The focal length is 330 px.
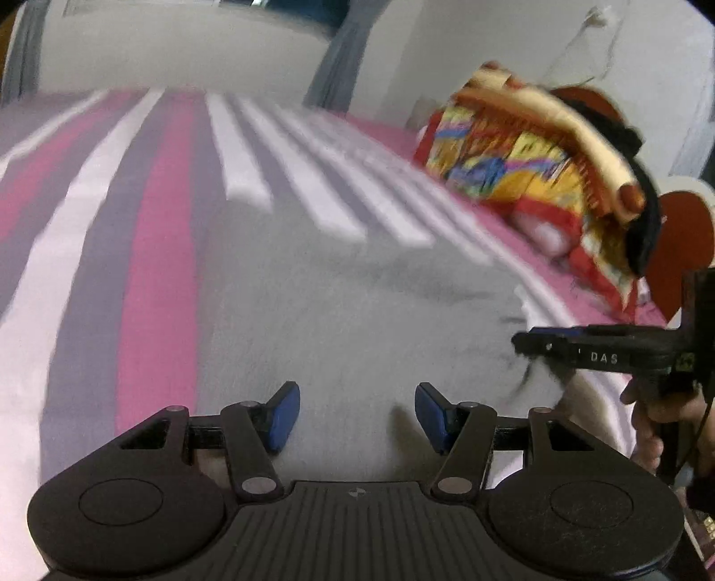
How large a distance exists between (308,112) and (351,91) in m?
1.031

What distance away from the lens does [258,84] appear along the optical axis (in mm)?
1512

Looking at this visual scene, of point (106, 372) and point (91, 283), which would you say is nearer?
point (106, 372)

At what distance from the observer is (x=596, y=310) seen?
54.8 cm

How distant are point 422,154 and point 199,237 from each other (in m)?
0.808

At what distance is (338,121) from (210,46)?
1.052 m

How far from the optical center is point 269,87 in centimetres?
155.9

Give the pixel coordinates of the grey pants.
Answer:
(358, 313)

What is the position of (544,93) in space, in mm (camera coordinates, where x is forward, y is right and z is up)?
(612, 470, 545)

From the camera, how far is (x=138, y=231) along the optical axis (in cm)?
24.0

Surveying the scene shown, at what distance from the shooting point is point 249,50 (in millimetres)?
1341

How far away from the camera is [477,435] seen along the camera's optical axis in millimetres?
81

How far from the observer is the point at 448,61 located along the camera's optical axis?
1.443 m

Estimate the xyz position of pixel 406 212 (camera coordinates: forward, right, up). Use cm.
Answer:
(48.4, 7.3, 14.6)

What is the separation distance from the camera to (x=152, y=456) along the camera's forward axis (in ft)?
0.208

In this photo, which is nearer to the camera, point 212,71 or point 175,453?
point 175,453

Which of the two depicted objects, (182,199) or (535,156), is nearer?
(182,199)

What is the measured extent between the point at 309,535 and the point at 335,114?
1357 mm
